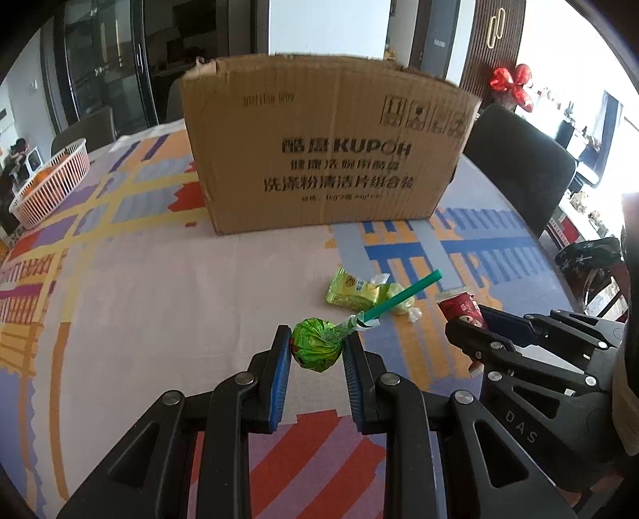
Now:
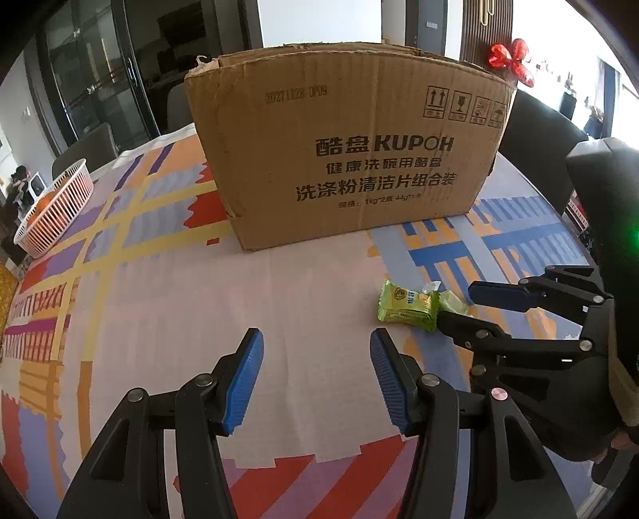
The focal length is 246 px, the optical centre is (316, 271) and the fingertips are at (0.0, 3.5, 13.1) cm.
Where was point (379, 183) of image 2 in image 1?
[338, 181]
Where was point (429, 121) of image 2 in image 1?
[386, 127]
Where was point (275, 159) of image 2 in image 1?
[247, 153]
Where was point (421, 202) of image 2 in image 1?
[380, 203]
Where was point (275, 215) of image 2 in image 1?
[245, 203]
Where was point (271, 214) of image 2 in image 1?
[241, 201]
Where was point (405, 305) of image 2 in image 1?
[353, 291]
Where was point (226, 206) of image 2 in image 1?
[204, 190]
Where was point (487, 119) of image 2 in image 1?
[447, 128]
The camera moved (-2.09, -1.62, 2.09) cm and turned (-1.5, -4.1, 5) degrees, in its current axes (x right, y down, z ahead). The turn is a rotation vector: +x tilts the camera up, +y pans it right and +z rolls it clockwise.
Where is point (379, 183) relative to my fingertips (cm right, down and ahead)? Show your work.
In image 1: (338, 181)
Lens distortion: too large to triangulate
Depth by eye ≈ 16.8 cm
Right of the camera ≈ 4.6 cm
Down from the camera ≈ -6.5 cm
Offset = (right, down, depth) − fingertips = (4.6, -6.5, 16.8) − (0.0, 3.5, 13.1) = (4.6, -10.0, 3.7) cm
Would closing now pinch that exact spot? no
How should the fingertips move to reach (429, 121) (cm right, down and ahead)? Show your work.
In image 1: (386, 127)
Lens distortion: too large to triangulate
Depth by eye ≈ 12.6 cm
Right of the camera ≈ 7.3 cm
Down from the camera ≈ -9.8 cm
Offset = (right, down, depth) − fingertips = (7.3, -9.8, 12.6) − (0.0, 3.5, 13.1) = (7.3, -13.3, -0.5) cm
Would closing now pinch that exact spot? no
